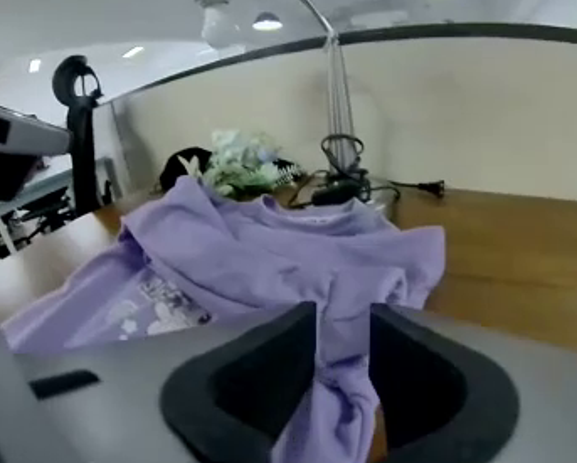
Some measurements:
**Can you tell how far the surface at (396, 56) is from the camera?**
Close to 0.318 m.

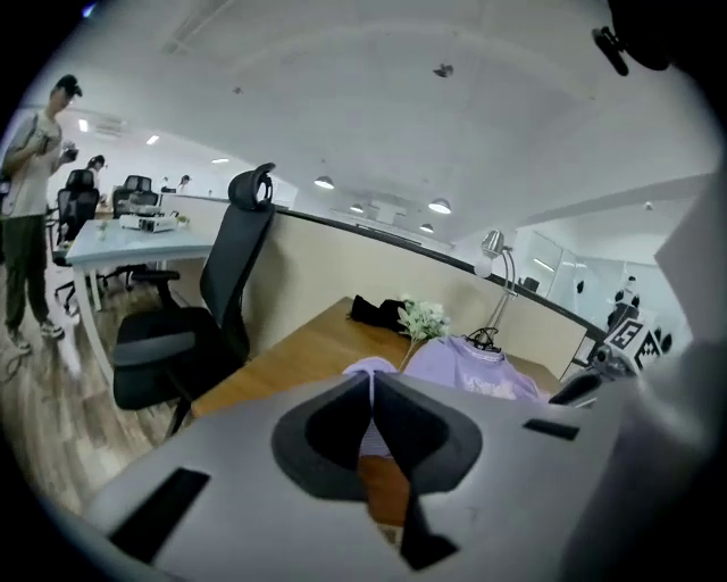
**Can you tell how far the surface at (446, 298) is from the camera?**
Close to 0.622 m.

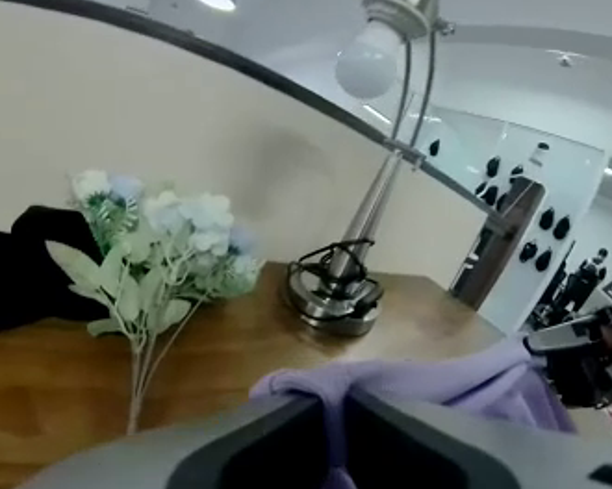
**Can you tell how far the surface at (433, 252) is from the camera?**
Close to 0.723 m.

